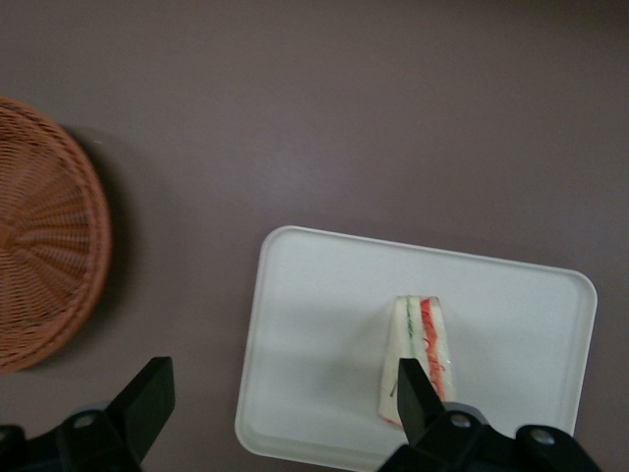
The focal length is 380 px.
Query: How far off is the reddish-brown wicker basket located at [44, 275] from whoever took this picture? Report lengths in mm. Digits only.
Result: 431
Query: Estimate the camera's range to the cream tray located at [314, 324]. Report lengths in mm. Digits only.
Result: 433
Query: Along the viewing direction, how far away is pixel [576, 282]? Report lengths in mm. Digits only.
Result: 425
